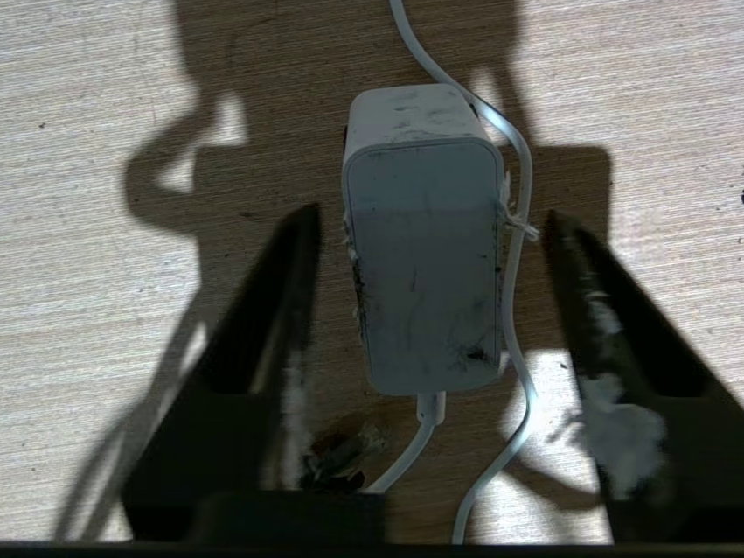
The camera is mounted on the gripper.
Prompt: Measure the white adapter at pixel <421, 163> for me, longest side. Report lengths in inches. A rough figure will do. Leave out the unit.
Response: 3

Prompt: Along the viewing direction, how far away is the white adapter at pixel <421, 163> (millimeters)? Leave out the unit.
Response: 107

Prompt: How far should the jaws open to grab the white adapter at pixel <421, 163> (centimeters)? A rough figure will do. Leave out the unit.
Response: 3

